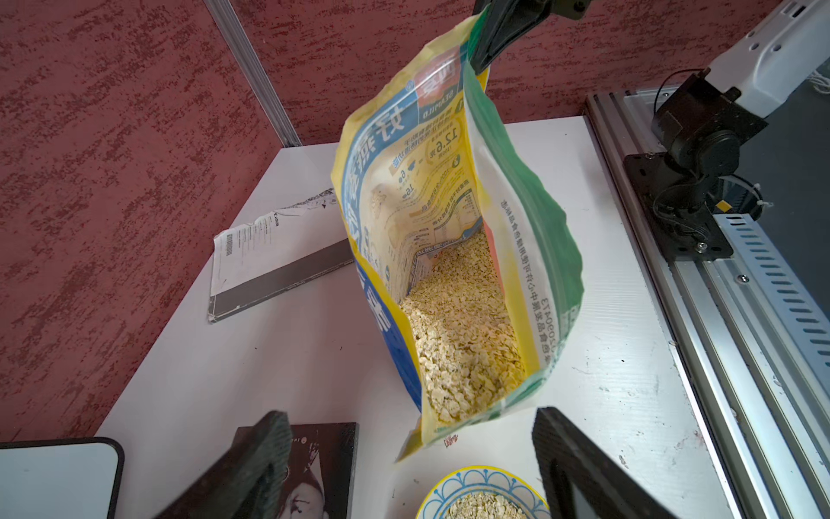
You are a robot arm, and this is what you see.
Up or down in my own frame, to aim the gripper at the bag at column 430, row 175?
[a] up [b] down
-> a
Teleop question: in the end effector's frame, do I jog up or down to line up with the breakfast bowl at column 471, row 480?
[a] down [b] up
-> a
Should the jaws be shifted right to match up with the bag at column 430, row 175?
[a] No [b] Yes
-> b
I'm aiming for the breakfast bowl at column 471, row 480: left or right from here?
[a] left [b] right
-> b
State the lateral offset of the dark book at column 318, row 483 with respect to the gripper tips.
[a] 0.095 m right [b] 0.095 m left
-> b
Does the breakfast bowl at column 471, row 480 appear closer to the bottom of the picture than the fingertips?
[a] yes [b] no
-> a
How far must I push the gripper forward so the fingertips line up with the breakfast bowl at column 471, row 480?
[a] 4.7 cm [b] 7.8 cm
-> b
